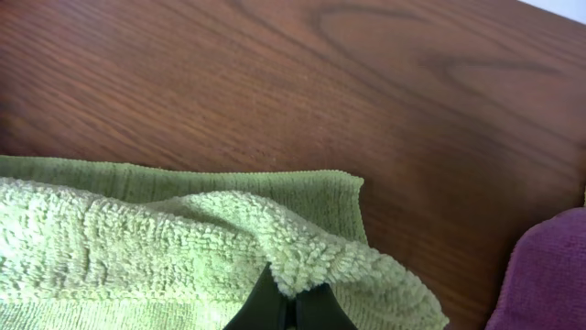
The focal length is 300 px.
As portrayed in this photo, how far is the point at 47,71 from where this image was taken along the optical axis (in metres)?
0.205

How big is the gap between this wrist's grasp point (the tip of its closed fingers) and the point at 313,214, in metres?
0.083

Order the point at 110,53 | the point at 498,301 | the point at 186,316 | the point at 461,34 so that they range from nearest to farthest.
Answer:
the point at 186,316 → the point at 498,301 → the point at 110,53 → the point at 461,34

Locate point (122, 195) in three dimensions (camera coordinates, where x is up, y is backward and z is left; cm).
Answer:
(-1.9, -17.6, 10.0)

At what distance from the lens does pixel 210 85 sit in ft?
0.693

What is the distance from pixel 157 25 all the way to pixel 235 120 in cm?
10.3

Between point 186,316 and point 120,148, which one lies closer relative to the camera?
point 186,316

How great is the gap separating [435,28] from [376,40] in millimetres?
55

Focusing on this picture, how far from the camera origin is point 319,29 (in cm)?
23.7

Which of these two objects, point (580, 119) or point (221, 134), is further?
point (580, 119)

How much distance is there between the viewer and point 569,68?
0.804 feet

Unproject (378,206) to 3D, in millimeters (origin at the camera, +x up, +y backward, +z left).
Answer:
(-28, -191, -57)

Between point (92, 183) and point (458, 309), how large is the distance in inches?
9.06

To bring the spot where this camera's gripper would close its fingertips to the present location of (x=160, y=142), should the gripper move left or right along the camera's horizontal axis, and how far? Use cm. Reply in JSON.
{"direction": "left", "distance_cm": 8.5}

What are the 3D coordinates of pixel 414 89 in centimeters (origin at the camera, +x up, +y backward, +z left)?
(5.6, -22.5, -9.4)

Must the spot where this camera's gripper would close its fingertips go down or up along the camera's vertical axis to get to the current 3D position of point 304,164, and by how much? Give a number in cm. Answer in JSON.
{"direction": "up", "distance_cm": 3.4}

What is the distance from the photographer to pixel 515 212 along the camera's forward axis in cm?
19.7

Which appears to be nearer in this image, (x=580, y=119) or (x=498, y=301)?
(x=498, y=301)

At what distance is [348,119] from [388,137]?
1.21 inches

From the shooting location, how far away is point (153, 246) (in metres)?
0.126

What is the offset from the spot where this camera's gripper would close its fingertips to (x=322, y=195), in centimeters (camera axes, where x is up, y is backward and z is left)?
(1.6, -8.5, -2.0)

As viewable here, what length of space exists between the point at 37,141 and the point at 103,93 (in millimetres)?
50

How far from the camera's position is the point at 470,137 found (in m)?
0.214

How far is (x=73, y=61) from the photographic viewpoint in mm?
209

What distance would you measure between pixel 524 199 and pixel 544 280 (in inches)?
2.39

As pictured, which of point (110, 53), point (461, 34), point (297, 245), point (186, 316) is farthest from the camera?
point (461, 34)

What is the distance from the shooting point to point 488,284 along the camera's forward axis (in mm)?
180
